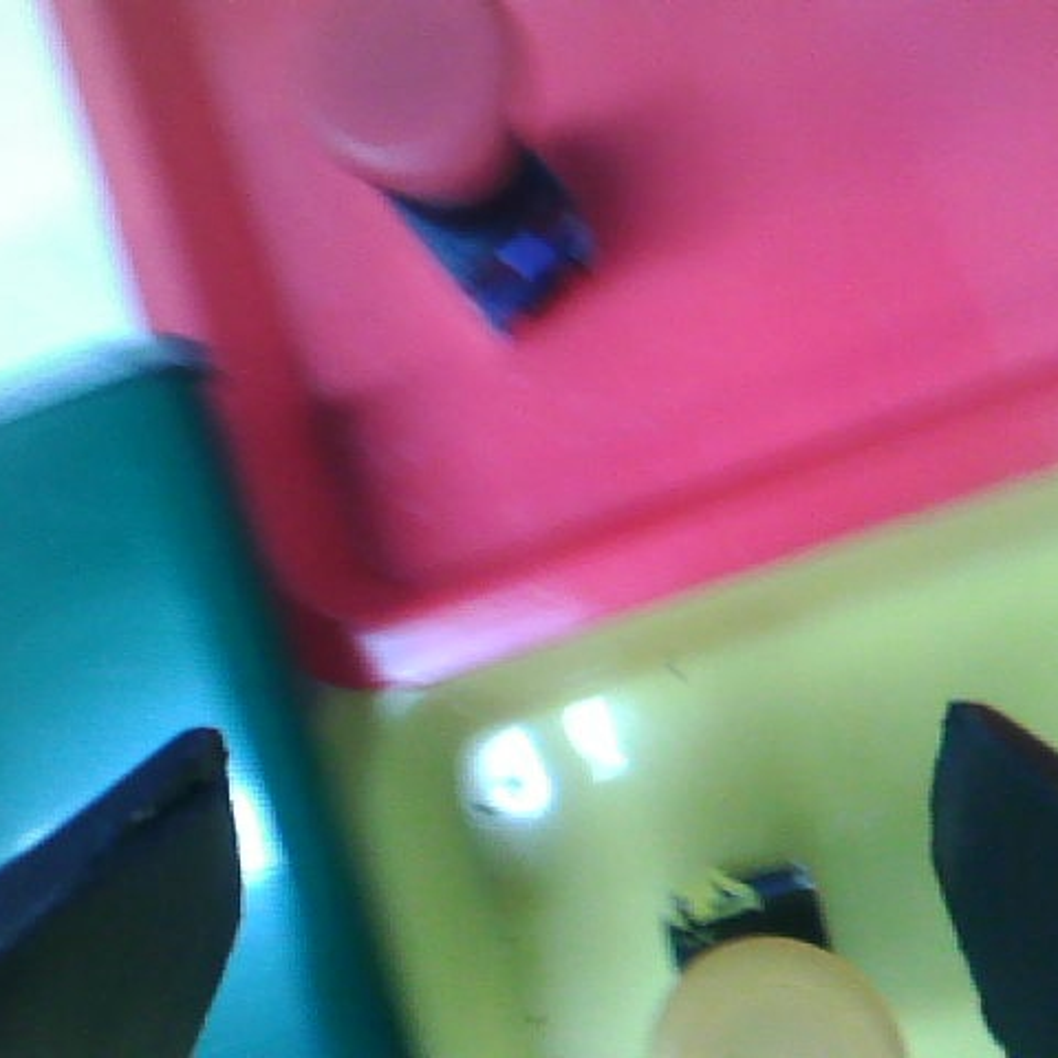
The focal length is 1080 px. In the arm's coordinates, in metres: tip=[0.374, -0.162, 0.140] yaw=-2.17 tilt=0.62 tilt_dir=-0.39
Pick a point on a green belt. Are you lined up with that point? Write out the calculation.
Green belt: pixel (719, 900)
Going straight down, the gripper lands at: (674, 785)
Error right in the picture ~ 0.008 m
Error up in the picture ~ -0.022 m
Picture right, in the arm's axes = (cos(yaw), sin(yaw)) = (cos(-2.17), sin(-2.17)) = (-0.564, -0.826)
Picture up, in the arm's axes = (-sin(yaw), cos(yaw)) = (0.826, -0.564)
Move = error right * picture right + error up * picture up = 0.008 * (-0.564, -0.826) + (-0.022) * (0.826, -0.564) = (-0.023, 0.006) m
Goal = tip + move = (0.374, -0.162) + (-0.023, 0.006) = (0.351, -0.156) m
Distance to move = sqrt((-0.023)**2 + 0.006**2) = 0.024 m
Lined up (within 0.02 m)? 0.024 >= 0.02, so no
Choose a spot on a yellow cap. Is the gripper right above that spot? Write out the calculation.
Yellow cap: pixel (783, 1001)
Going straight down, the gripper lands at: (674, 785)
Error right in the picture ~ 0.018 m
Error up in the picture ~ -0.029 m
Picture right, in the arm's axes = (cos(yaw), sin(yaw)) = (cos(-2.17), sin(-2.17)) = (-0.564, -0.826)
Picture up, in the arm's axes = (-sin(yaw), cos(yaw)) = (0.826, -0.564)
Move = error right * picture right + error up * picture up = 0.018 * (-0.564, -0.826) + (-0.029) * (0.826, -0.564) = (-0.034, 0.001) m
Goal = tip + move = (0.374, -0.162) + (-0.034, 0.001) = (0.340, -0.161) m
Distance to move = sqrt((-0.034)**2 + 0.001**2) = 0.034 m
Lined up (within 0.02 m)? 0.034 >= 0.02, so no
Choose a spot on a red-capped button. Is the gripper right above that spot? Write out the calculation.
Red-capped button: pixel (415, 100)
Going straight down, the gripper lands at: (674, 785)
Error right in the picture ~ -0.030 m
Error up in the picture ~ 0.108 m
Picture right, in the arm's axes = (cos(yaw), sin(yaw)) = (cos(-2.17), sin(-2.17)) = (-0.564, -0.826)
Picture up, in the arm's axes = (-sin(yaw), cos(yaw)) = (0.826, -0.564)
Move = error right * picture right + error up * picture up = -0.030 * (-0.564, -0.826) + 0.108 * (0.826, -0.564) = (0.106, -0.036) m
Goal = tip + move = (0.374, -0.162) + (0.106, -0.036) = (0.480, -0.198) m
Distance to move = sqrt(0.106**2 + (-0.036)**2) = 0.112 m
Lined up (within 0.02 m)? 0.112 >= 0.02, so no
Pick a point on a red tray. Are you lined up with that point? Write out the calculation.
Red tray: pixel (869, 311)
Going straight down, the gripper lands at: (674, 785)
Error right in the picture ~ 0.047 m
Error up in the picture ~ 0.099 m
Picture right, in the arm's axes = (cos(yaw), sin(yaw)) = (cos(-2.17), sin(-2.17)) = (-0.564, -0.826)
Picture up, in the arm's axes = (-sin(yaw), cos(yaw)) = (0.826, -0.564)
Move = error right * picture right + error up * picture up = 0.047 * (-0.564, -0.826) + 0.099 * (0.826, -0.564) = (0.055, -0.095) m
Goal = tip + move = (0.374, -0.162) + (0.055, -0.095) = (0.429, -0.257) m
Distance to move = sqrt(0.055**2 + (-0.095)**2) = 0.110 m
Lined up (within 0.02 m)? 0.110 >= 0.02, so no
